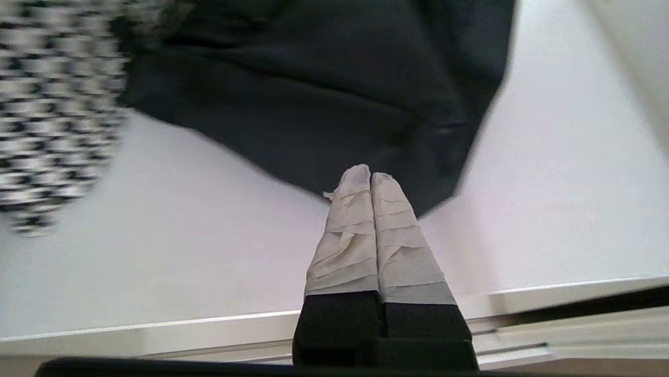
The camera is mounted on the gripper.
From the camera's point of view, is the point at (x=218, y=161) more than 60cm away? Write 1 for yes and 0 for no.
0
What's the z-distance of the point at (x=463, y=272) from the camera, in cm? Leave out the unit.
32.6
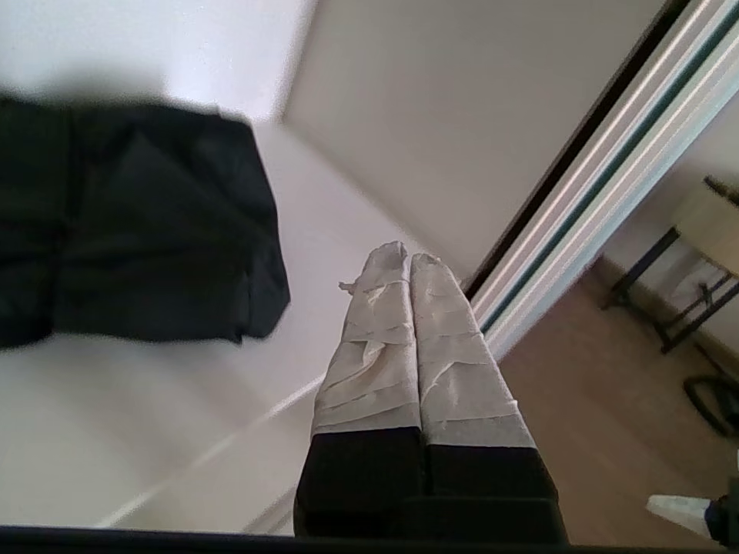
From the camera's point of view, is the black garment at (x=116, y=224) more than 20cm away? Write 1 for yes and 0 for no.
1
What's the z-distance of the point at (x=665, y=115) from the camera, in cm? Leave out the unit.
69.0
